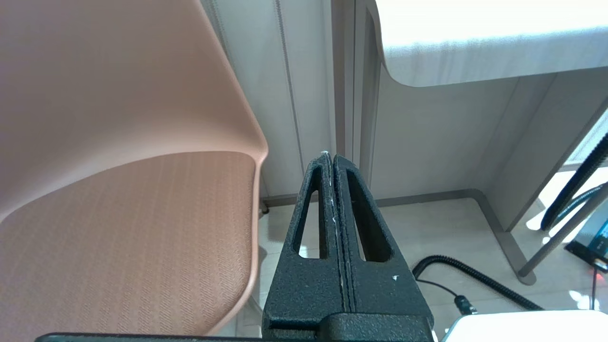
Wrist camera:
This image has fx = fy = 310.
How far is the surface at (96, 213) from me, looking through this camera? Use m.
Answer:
0.471 m.
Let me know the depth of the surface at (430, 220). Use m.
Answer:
1.079 m.
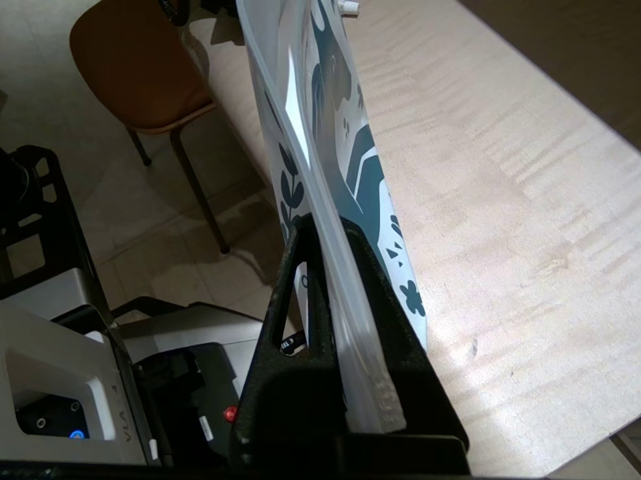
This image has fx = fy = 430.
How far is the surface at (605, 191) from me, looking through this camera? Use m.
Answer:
0.287 m.
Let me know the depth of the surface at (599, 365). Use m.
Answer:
0.243 m.
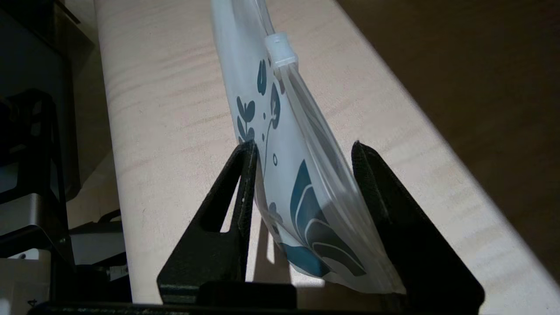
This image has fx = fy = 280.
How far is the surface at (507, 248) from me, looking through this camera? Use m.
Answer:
0.130 m.
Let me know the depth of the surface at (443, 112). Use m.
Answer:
0.163 m.
